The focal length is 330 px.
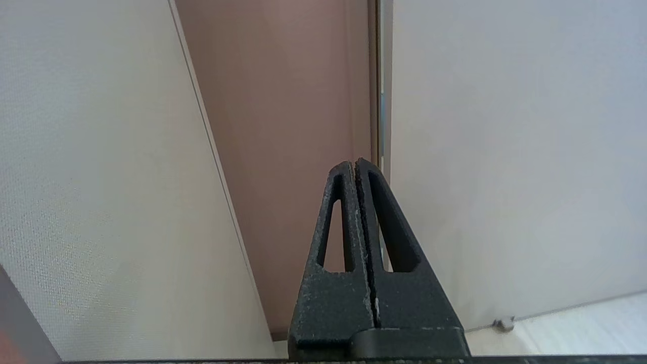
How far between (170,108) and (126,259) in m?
0.194

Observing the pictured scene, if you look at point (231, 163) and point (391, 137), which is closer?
point (391, 137)

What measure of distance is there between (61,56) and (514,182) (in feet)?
2.249

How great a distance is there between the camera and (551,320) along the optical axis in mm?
850

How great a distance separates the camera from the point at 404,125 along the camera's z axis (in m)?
0.552

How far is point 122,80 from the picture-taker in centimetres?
28.0

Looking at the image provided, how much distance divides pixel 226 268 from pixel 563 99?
0.625 metres

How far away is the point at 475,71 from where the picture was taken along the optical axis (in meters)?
0.514

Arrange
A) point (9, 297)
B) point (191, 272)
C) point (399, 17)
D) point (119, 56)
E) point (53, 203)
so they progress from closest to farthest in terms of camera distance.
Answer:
point (9, 297) → point (53, 203) → point (119, 56) → point (191, 272) → point (399, 17)

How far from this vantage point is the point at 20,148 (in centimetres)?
17.1

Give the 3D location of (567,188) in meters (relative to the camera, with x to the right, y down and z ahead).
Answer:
(0.488, 0.012, 0.652)

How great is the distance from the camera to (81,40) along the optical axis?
231 mm

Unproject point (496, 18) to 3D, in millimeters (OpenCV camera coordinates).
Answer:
(252, -241, 478)

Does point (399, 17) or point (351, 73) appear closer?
point (399, 17)

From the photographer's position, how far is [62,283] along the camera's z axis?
0.617 ft

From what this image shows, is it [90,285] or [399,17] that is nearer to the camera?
[90,285]

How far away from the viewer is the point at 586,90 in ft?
1.796

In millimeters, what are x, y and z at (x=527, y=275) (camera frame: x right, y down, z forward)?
(485, 222, 774)

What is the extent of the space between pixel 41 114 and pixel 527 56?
0.600 m

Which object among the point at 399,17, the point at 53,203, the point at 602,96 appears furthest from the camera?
the point at 602,96

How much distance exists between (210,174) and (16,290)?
13.48 inches

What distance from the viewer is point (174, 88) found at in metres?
0.402

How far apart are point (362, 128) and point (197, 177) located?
33.3cm
